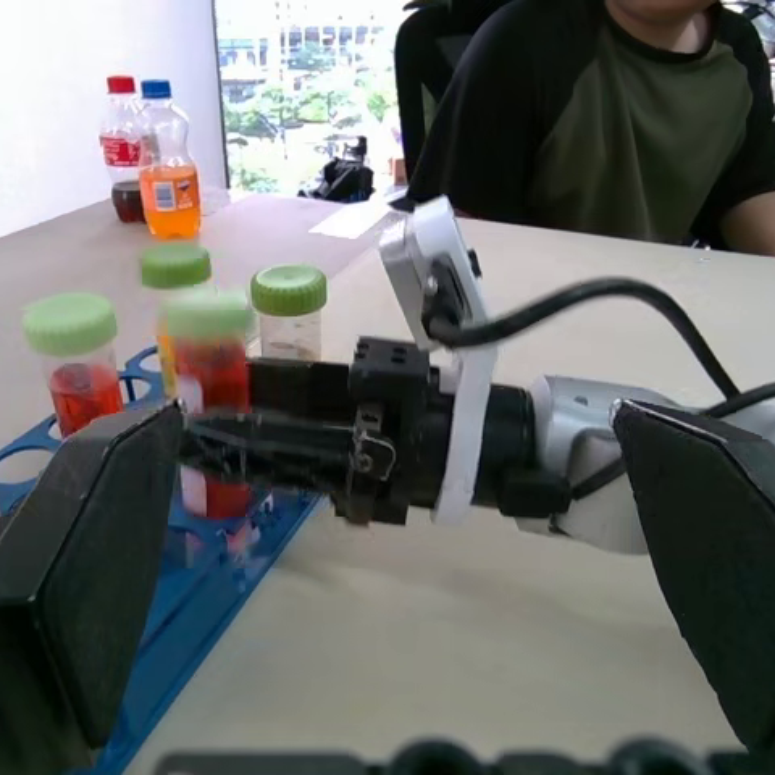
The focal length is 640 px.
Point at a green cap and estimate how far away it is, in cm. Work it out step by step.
Location: (67, 323)
Edge pixels: (24, 332), (115, 317)
Span in the image = sqrt((115 - 24)^2 + (332 - 317)^2) = 92 px
Actual span: about 3.5 cm
Distance = focal length * actual span / span in the image = 640 * 3.5 / 92 = 24.3 cm
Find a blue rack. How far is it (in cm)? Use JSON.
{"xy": [213, 561], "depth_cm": 25.6}
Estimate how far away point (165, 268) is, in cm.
30.1
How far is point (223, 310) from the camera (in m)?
0.236
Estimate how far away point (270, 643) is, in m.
0.270
